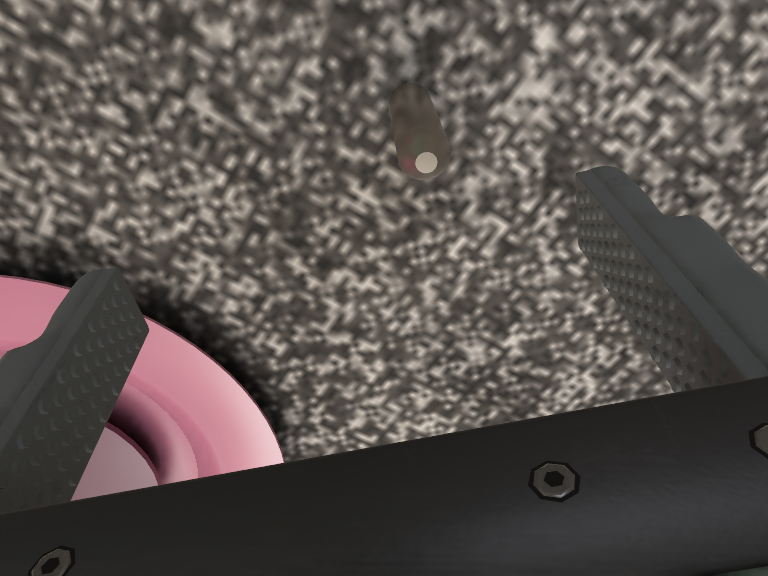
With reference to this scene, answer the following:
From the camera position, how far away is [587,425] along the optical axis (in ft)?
0.207

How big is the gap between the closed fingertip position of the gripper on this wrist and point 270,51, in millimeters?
158

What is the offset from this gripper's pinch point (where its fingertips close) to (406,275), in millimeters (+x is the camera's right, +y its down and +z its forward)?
(21, 1, 182)

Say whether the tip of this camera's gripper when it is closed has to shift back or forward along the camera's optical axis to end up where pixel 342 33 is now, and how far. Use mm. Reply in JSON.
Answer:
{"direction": "forward", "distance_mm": 116}

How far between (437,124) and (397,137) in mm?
16

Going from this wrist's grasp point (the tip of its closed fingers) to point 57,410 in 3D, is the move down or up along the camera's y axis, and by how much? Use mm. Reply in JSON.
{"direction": "down", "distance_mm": 31}

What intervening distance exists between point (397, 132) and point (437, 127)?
0.017m

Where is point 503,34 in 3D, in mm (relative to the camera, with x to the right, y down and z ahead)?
(52, -111, 271)

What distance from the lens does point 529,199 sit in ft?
1.029

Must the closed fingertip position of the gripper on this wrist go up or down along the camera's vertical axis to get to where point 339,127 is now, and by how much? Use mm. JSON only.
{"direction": "up", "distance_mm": 67}

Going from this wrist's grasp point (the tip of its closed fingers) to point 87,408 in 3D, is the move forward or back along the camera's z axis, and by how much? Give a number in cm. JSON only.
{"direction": "back", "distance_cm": 2.7}

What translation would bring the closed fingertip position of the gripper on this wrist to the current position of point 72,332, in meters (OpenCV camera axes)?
(-0.056, 0.017, -0.025)

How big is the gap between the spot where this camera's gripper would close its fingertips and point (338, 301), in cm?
19.0

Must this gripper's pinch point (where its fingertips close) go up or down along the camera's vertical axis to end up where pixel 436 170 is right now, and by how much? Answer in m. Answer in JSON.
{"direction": "up", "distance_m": 0.035}

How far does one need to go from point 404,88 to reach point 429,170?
6.8cm

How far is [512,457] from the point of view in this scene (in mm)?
62

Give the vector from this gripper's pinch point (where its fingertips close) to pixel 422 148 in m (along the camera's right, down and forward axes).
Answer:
(0.022, -0.042, 0.068)

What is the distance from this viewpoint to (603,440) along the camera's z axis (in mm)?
61

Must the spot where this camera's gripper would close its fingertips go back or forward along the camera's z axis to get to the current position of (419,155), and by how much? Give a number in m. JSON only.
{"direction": "forward", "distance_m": 0.068}

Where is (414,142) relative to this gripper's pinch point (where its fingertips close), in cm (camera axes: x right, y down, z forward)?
(1.9, -4.4, 7.0)
